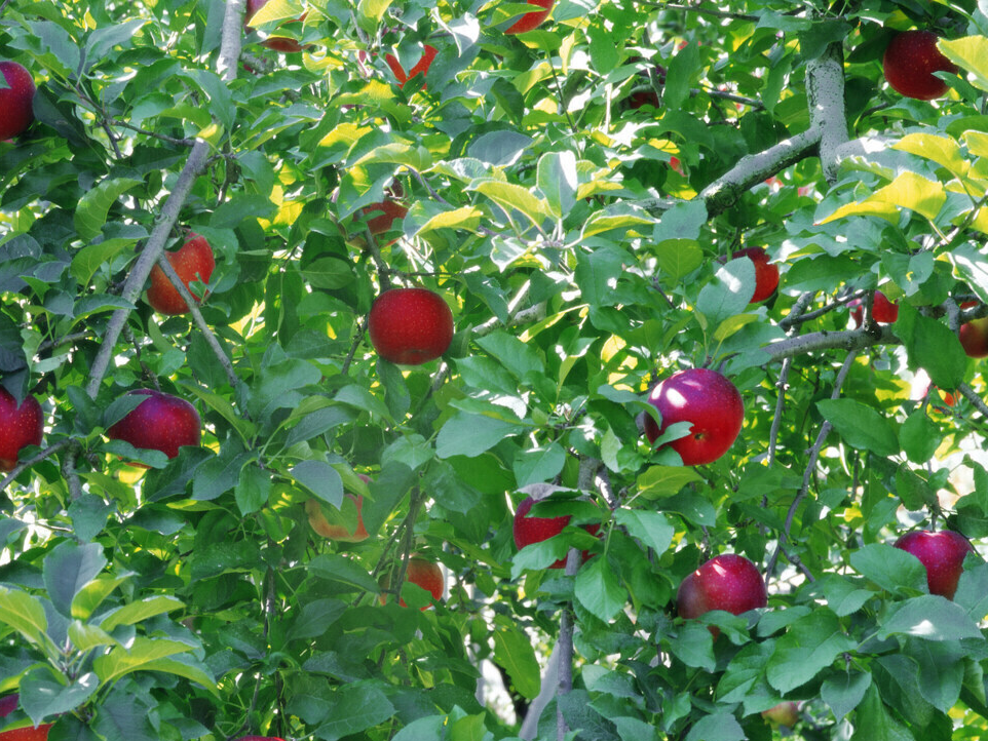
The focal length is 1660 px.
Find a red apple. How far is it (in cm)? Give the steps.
Position in the image: (698, 413)
Edges: (662, 381), (730, 444)
Span in the image = √((730 − 662)² + (444 − 381)²) = 93 px
Real span ≈ 8.2 cm
Depth = focal length × real span / span in the image = 1660 × 8.2 / 93 = 146.4 cm
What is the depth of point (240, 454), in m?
1.502
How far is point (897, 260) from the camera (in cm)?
138.0
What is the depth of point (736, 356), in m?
1.472
